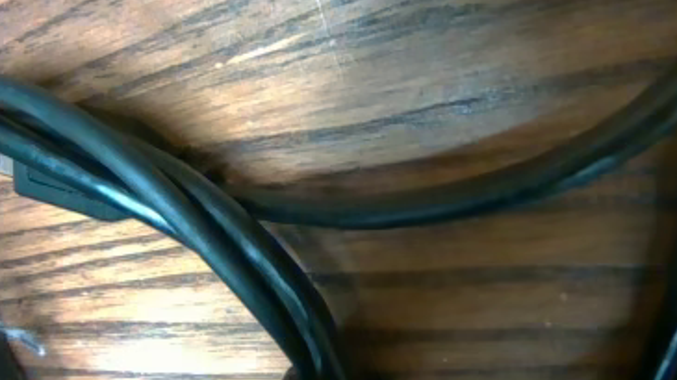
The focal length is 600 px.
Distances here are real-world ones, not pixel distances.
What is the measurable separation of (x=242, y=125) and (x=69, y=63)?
0.108ft

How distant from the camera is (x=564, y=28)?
0.070 metres

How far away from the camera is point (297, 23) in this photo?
82mm

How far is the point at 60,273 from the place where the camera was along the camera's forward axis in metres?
0.118

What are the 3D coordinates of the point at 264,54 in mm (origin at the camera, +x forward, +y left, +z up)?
(86, 10, 19)

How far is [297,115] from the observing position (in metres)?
0.087

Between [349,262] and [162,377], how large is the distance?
5.0cm

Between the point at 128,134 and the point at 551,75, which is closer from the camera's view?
the point at 551,75

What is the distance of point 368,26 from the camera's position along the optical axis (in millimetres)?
79

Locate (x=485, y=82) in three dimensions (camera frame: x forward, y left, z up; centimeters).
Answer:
(7.5, -1.9, 1.4)

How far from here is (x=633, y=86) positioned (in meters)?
0.069

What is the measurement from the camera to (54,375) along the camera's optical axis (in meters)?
0.130

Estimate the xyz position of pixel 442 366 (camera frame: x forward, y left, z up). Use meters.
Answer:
(0.092, -0.016, -0.027)

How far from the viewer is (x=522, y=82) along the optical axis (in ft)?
0.242

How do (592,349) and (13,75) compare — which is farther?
(13,75)

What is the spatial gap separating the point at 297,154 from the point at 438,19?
0.028m

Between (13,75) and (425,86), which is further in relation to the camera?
(13,75)

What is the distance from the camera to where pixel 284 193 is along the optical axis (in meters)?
0.092

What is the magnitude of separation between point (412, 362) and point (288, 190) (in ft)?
0.108

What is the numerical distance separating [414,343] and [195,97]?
0.051 meters

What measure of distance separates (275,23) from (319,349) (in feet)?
0.151
